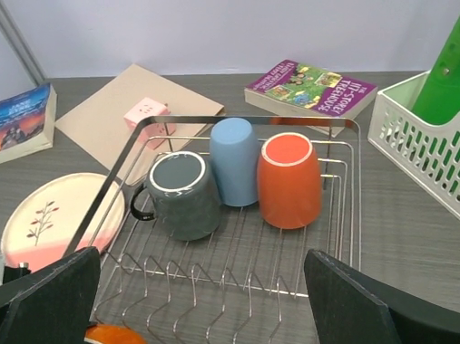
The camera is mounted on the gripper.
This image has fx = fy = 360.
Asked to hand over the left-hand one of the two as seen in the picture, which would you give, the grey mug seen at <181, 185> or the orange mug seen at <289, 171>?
the grey mug
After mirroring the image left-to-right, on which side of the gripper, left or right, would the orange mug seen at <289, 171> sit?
left
